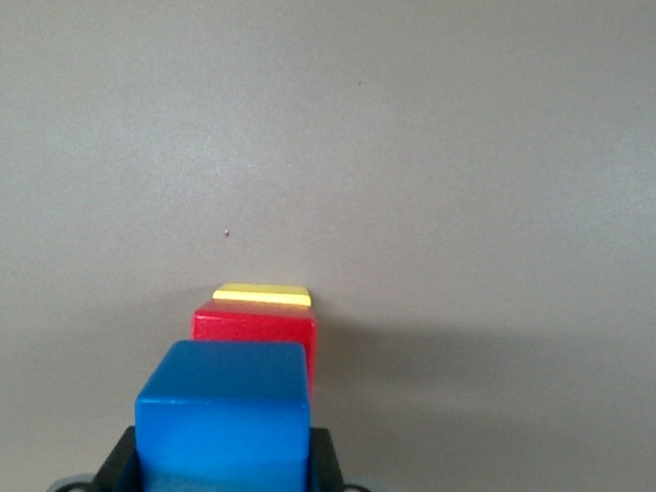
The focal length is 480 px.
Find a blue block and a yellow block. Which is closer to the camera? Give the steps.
Blue block: at (222, 408), depth ≈ 13.2 cm
Yellow block: at (243, 291), depth ≈ 25.6 cm
Compare the depths: 13.2 < 25.6
Closer to the camera: blue block
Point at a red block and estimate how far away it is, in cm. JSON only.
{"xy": [222, 319], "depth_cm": 19.2}
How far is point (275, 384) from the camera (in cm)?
14.1
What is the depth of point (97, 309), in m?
0.289
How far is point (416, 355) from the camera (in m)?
0.282
